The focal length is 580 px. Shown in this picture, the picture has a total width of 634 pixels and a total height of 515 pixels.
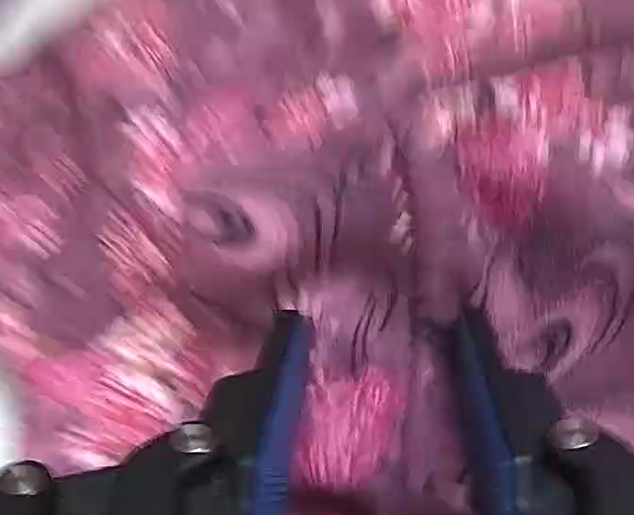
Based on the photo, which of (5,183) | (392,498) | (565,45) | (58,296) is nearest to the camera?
(392,498)

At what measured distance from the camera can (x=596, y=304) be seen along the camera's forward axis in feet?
0.356

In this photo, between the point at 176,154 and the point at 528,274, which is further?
the point at 176,154

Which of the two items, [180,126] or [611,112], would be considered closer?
[611,112]

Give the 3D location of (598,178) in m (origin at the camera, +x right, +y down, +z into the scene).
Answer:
(0.063, -0.016, 0.118)

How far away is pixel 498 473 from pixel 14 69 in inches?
10.79

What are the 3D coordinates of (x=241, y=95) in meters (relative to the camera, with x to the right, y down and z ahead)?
(-0.024, -0.050, 0.175)

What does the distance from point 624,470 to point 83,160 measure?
0.188m

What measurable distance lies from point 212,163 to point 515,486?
4.93 inches

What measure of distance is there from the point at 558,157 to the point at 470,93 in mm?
31

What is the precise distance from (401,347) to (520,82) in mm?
73

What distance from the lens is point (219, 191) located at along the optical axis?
162 millimetres

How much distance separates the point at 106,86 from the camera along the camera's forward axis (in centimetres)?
20.5

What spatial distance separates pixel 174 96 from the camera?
7.41 inches

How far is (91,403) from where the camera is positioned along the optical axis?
155mm

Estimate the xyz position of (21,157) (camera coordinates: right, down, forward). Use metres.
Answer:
(-0.123, -0.037, 0.215)

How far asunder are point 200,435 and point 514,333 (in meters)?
0.066

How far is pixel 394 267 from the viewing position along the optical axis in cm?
13.3

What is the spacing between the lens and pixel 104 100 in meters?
0.202

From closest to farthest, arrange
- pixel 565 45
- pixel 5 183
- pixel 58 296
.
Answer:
pixel 565 45
pixel 58 296
pixel 5 183

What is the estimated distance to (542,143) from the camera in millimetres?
128

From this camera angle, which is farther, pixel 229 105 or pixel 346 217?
pixel 229 105

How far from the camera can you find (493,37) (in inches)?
5.75
